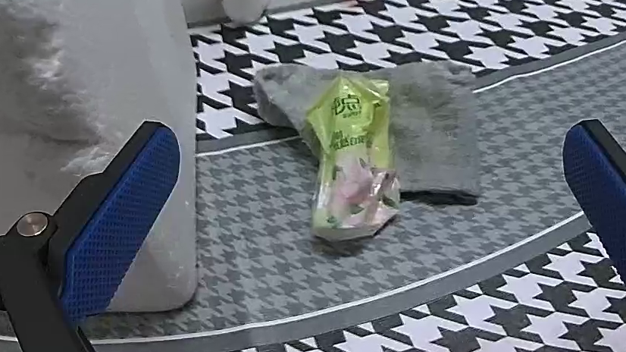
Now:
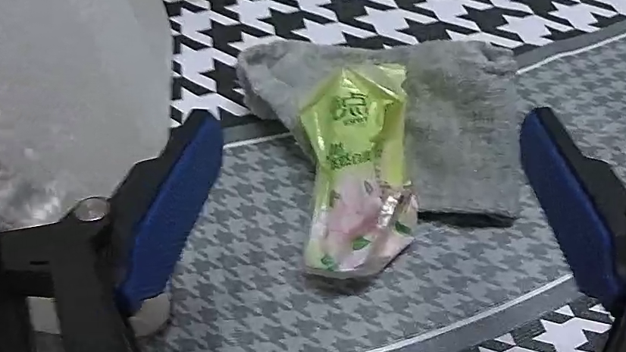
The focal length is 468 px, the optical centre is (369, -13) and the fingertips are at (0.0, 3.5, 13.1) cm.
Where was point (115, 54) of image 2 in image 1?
[162, 67]
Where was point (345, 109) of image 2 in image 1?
[343, 106]
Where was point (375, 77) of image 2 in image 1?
[366, 85]
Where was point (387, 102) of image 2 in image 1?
[376, 102]
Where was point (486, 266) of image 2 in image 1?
[456, 234]
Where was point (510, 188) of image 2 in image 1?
[472, 173]
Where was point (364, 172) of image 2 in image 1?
[359, 152]
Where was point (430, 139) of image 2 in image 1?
[408, 137]
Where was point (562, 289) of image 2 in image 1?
[519, 251]
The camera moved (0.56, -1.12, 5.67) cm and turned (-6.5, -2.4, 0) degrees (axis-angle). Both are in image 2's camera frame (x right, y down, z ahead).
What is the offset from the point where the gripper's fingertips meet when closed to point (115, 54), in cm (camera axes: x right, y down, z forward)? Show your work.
Same point in image 1: (162, 67)
Lens distortion: too large to triangulate
Depth ≈ 14.9 cm
Right of the camera ≈ -9.1 cm
Down from the camera ≈ 2.4 cm
Offset = (right, down, depth) - fingertips = (-9.1, 2.4, 14.9) - (0.0, 3.5, 13.1) = (-9.1, -1.1, 1.8) cm
Between the fingers? no
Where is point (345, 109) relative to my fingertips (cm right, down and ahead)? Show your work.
Same point in image 1: (343, 106)
Lens distortion: small
Without the rotation = (343, 106) rotated by (6.5, 2.4, 0) degrees = (363, 51)
Shift in y = 51 - 109 = -58 px
Pixels from centre = 51 - (-13) = 64 px
Depth = (focal length · move down - pixels from centre · move ahead) / shift = (468 · (-1.12) - 64 · 5.67) / (-58) = (-524.16 - 362.88) / (-58) = -887.04 / (-58) = 15.3 cm
Right of the camera = (x - centre x) · depth / focal length = (345 - 369) · 15.3 / 468 = -0.8 cm
Down from the camera = (y - centre y) · depth / focal length = (109 - (-13)) · 15.3 / 468 = 4.0 cm
Offset = (right, down, depth) - fingertips = (-0.8, 4.0, 15.3) - (0.0, 3.5, 13.1) = (-0.8, 0.5, 2.2) cm
Between the fingers? no
